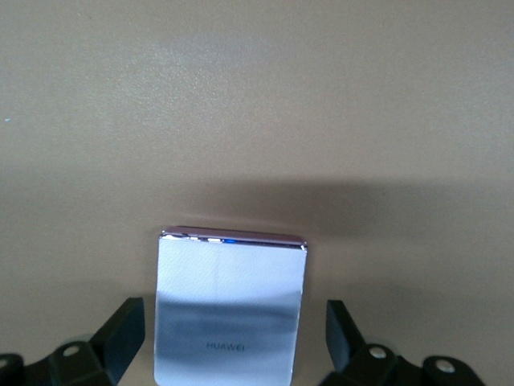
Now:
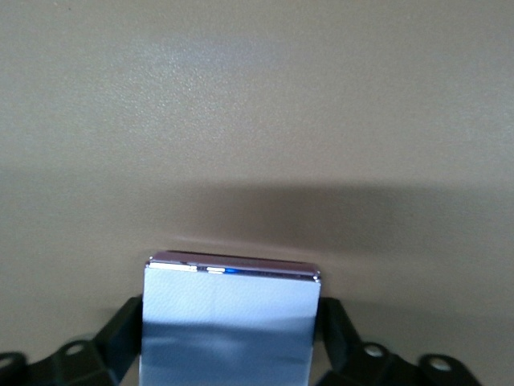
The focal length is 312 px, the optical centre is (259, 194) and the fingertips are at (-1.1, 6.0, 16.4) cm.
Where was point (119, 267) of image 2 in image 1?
[134, 241]
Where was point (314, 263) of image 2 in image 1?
[302, 236]
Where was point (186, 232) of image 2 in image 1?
[193, 210]
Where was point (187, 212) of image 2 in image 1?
[193, 193]
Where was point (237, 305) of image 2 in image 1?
[236, 270]
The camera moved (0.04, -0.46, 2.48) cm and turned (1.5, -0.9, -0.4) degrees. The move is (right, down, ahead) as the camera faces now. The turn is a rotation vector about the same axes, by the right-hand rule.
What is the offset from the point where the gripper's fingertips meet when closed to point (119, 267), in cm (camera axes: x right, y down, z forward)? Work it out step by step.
In image 1: (134, 241)
Lens distortion: small
With the camera's turn undone = (134, 241) rotated by (-1.5, 0.9, 0.4) degrees = (139, 248)
Disparity in x = 139 - 119 = 20 px
Pixels from centre = 139 - 259 = -120 px
Depth = (focal length · move right - pixels from centre · move ahead) / disparity = (312 · 0.04 - (-120) · 2.48) / 20 = (12.48 - (-297.6)) / 20 = 310.08 / 20 = 15.5 cm
Right of the camera = (x - centre x) · depth / focal length = (119 - 259) · 15.5 / 312 = -7.0 cm
Down from the camera = (y - centre y) · depth / focal length = (267 - 194) · 15.5 / 312 = 3.6 cm
Offset = (right, down, depth) - fingertips = (-7.0, 3.6, 15.5) - (-1.1, 6.0, 16.4) = (-5.9, -2.4, -0.9) cm
Between the fingers? no
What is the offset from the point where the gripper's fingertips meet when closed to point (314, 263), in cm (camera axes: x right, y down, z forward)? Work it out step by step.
In image 1: (302, 236)
Lens distortion: small
With the camera's turn undone = (302, 236) rotated by (-1.5, 0.9, 0.4) degrees = (307, 245)
Disparity in y = 245 - 263 = -18 px
Pixels from centre = 245 - 194 = 51 px
Depth = (focal length · move down - pixels from centre · move ahead) / disparity = (312 · (-0.46) - 51 · 2.48) / (-18) = (-143.52 - 126.48) / (-18) = -270 / (-18) = 15.0 cm
Right of the camera = (x - centre x) · depth / focal length = (314 - 259) · 15.0 / 312 = 2.6 cm
Down from the camera = (y - centre y) · depth / focal length = (263 - 194) · 15.0 / 312 = 3.3 cm
Offset = (right, down, depth) - fingertips = (2.6, 3.3, 15.0) - (-1.1, 6.0, 16.4) = (3.7, -2.7, -1.4) cm
Between the fingers? no
